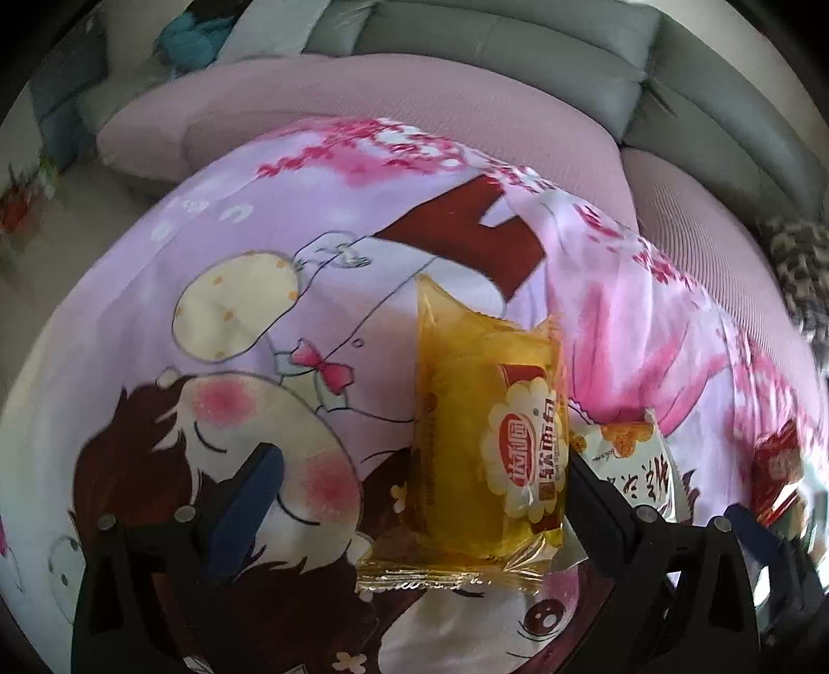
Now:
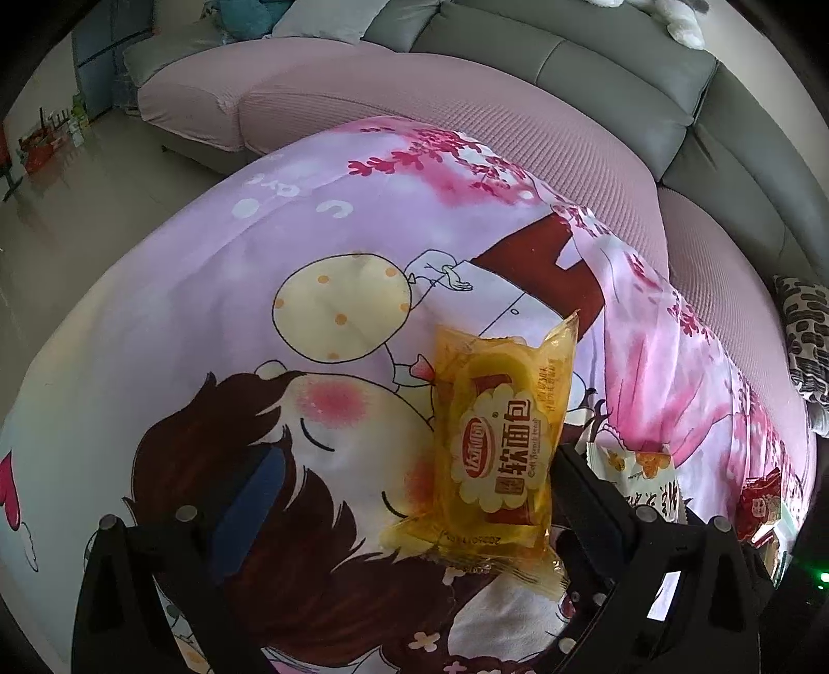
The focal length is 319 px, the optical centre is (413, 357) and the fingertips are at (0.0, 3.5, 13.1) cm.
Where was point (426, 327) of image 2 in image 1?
[314, 310]
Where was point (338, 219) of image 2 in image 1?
[238, 222]
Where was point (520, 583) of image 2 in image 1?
[460, 599]
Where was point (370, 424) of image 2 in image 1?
[257, 420]
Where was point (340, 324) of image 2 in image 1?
[226, 321]
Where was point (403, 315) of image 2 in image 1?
[291, 303]
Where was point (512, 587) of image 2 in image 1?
[449, 604]
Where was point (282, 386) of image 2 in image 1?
[177, 392]
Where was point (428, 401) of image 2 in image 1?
[313, 389]
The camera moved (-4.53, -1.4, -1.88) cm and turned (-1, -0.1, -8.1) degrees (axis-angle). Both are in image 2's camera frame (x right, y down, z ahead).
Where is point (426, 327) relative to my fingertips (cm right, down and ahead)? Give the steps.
In image 1: (314, 310)
Lens distortion: small
With the camera's turn undone = (314, 310) rotated by (1, 0.1, 8.1) degrees = (322, 291)
Parallax in x = 322 − 426 = -104 px
Pixels from centre = 322 − 413 = -91 px
Depth = (focal length × move right − pixels from centre × move ahead) ÷ parallax = (319 × (-4.53) − (-91) × (-1.88)) ÷ (-104) = (-1445.07 − 171.08) ÷ (-104) = -1616.15 ÷ (-104) = 15.5 cm
Right of the camera = (x − centre x) × depth ÷ focal length = (426 − 413) × 15.5 ÷ 319 = 0.6 cm
Down from the camera = (y − centre y) × depth ÷ focal length = (327 − 357) × 15.5 ÷ 319 = -1.5 cm
Offset = (right, down, depth) − fingertips = (0.6, -1.5, 15.5) − (0.0, 3.5, 13.1) = (0.6, -5.0, 2.4) cm
Would closing now pinch that exact spot? no
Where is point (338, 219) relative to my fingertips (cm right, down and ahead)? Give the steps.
In image 1: (238, 222)
Lens distortion: too large to triangulate
Depth by eye ≈ 17.1 cm
Right of the camera ≈ -4.4 cm
Down from the camera ≈ -8.1 cm
Offset = (right, down, depth) − fingertips = (-4.4, -8.1, 17.1) − (0.0, 3.5, 13.1) = (-4.4, -11.6, 4.0) cm
Would closing now pinch that exact spot? no
